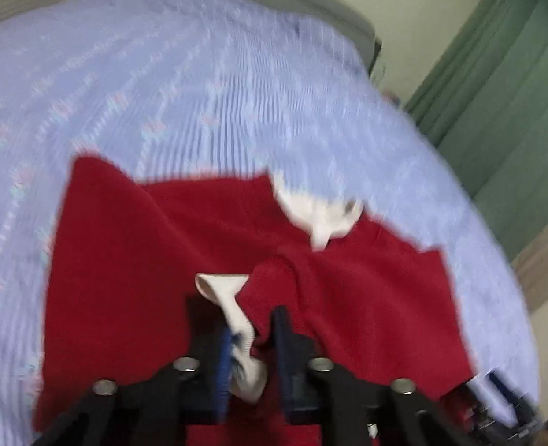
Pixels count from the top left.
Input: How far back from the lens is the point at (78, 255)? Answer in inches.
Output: About 4.2 in.
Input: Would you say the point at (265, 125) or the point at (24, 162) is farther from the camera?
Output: The point at (265, 125).
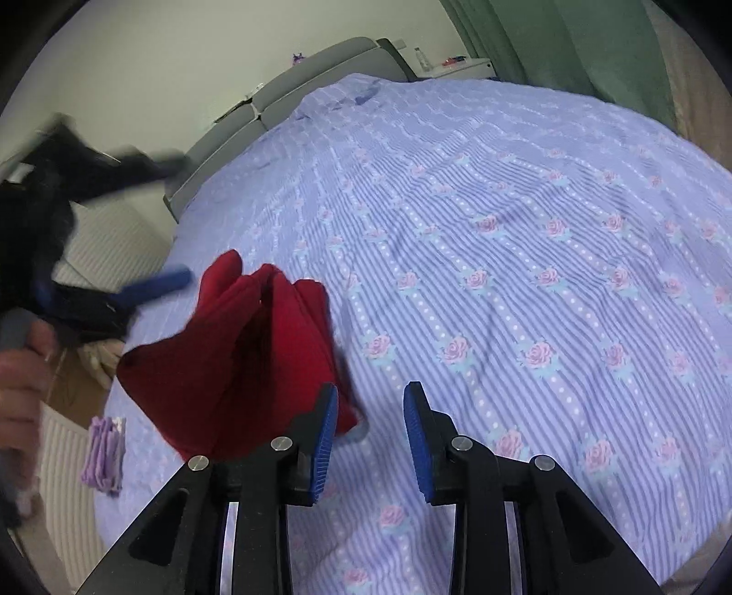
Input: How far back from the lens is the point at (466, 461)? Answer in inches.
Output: About 2.7 in.
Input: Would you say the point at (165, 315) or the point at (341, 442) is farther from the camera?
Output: The point at (165, 315).
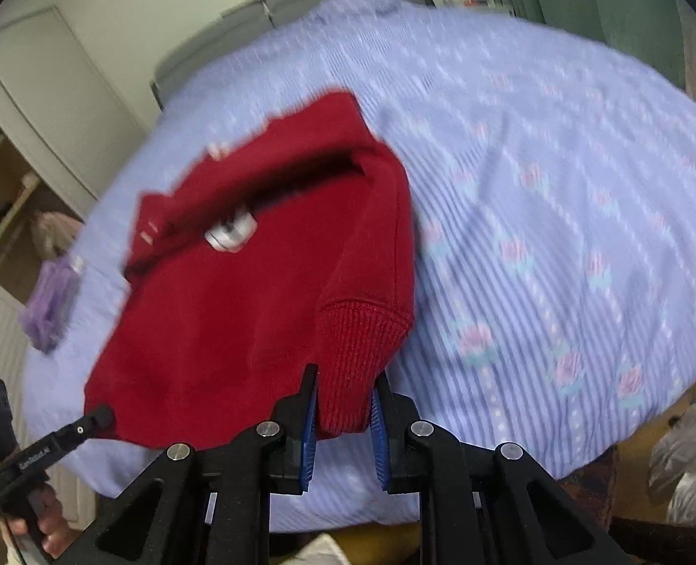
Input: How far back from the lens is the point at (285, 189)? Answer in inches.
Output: About 10.7 in.
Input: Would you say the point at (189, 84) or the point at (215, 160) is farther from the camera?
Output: The point at (189, 84).
